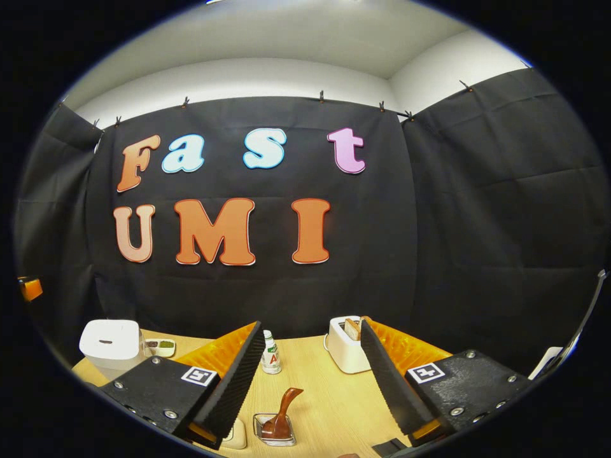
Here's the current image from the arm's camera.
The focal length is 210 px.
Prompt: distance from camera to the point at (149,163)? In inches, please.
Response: around 29.4 inches

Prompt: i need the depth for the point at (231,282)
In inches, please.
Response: around 31.7 inches

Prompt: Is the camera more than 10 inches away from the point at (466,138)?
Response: yes

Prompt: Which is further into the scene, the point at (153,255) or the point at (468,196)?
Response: the point at (153,255)

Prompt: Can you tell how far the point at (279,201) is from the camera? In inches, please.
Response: around 33.5 inches

